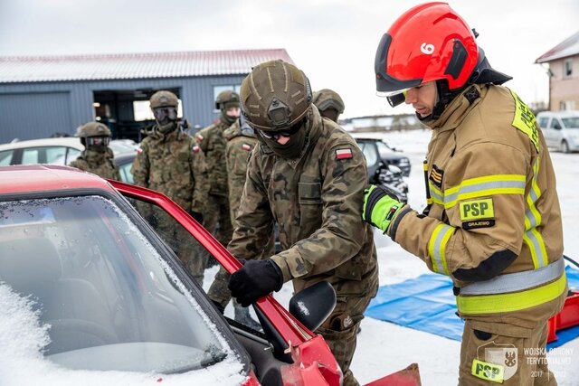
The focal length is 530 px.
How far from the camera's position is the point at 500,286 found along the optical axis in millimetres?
1847

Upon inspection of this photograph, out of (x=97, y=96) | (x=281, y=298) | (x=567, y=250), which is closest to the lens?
(x=281, y=298)

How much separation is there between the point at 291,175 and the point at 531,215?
41.1 inches

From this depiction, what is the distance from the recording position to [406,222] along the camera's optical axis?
1.89 metres

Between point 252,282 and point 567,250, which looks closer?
point 252,282

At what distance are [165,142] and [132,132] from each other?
2031cm

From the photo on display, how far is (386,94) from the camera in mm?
1986

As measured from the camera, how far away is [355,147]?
2.40 meters

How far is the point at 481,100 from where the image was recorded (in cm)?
188

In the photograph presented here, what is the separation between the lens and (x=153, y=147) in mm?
5293

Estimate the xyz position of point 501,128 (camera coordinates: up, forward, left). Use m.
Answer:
(0.21, 1.75, -0.70)

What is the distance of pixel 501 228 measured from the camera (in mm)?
1680

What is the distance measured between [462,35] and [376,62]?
1.06 ft

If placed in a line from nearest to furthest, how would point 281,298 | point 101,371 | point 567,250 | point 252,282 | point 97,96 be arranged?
point 101,371, point 252,282, point 281,298, point 567,250, point 97,96

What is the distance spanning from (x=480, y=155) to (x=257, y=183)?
1.23 m

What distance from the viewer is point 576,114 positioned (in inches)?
806

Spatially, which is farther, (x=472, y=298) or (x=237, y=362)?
(x=472, y=298)

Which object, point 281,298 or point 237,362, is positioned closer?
point 237,362

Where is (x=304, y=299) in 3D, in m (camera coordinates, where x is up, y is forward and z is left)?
(-0.37, 1.82, -0.05)

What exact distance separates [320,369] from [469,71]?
1.17 metres

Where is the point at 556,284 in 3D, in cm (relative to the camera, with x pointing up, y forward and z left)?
(-33, 192, -98)

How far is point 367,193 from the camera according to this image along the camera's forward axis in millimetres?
2160

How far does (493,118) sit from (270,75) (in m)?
0.95
